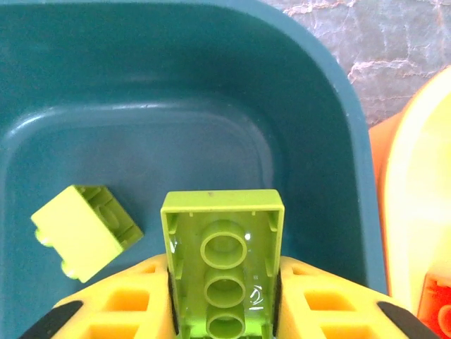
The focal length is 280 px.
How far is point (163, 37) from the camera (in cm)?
9.5
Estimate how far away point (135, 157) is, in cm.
13.6
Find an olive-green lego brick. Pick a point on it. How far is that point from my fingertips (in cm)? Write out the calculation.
Where the fingertips would meet: pixel (229, 271), depth ≈ 9.3 cm
Olive-green lego brick: pixel (83, 222), depth ≈ 10.2 cm
Forward = object depth - fingertip depth = 10.2 - 9.3 = 0.9 cm
Right of the fingertips ≈ -5.4 cm
Down from the fingertips ≈ -1.4 cm
Total distance = √(forward² + right² + down²) = √(0.9² + (-5.4)² + (-1.4)²) = 5.7 cm
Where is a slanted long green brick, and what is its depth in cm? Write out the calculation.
Location: (223, 234)
Edge pixels: (168, 264), (278, 264)
Apparent size = 278 - 168 = 110 px
Physical size ≈ 3.0 cm
Distance = focal length × physical size / apparent size = 280 × 3.0 / 110 = 7.6 cm
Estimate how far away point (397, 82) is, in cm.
15.0
